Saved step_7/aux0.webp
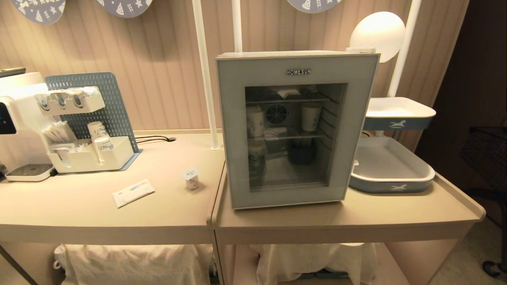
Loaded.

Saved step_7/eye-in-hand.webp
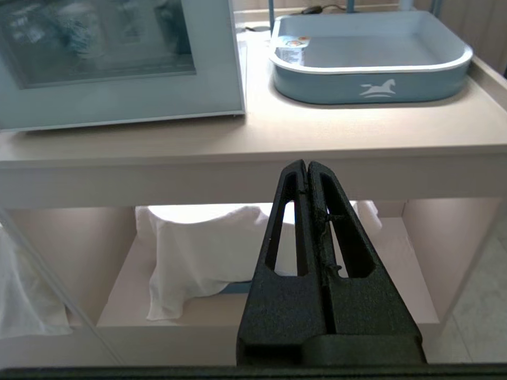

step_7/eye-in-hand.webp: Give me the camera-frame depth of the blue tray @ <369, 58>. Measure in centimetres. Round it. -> About 70 cm
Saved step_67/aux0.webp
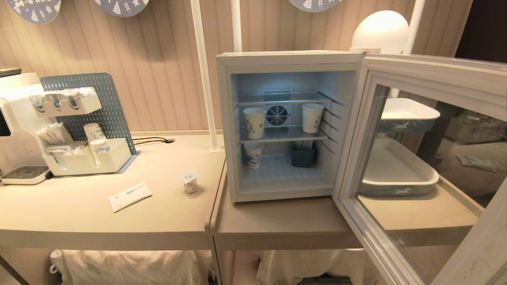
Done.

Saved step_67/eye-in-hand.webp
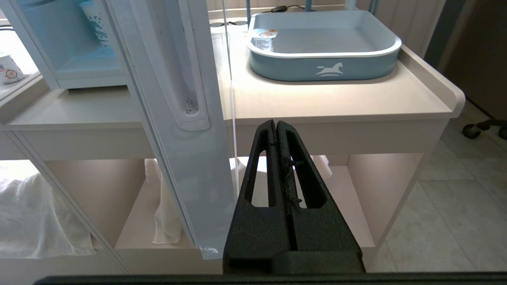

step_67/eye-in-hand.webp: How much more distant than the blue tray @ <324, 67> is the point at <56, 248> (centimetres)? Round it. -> About 28 cm
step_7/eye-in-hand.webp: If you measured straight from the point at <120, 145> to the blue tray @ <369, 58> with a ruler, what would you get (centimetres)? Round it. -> About 52 cm
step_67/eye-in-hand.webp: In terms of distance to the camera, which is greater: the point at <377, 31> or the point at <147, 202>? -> The point at <147, 202>
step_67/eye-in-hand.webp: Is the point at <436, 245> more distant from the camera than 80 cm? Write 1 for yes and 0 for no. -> 1
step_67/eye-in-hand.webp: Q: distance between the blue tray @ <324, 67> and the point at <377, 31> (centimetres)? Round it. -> About 25 cm
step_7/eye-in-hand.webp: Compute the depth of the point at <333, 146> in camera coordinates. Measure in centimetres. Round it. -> About 47 cm
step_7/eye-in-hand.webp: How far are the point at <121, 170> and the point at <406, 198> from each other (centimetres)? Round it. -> About 42 cm
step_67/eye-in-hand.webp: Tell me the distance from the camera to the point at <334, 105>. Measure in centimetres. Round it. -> About 48 cm
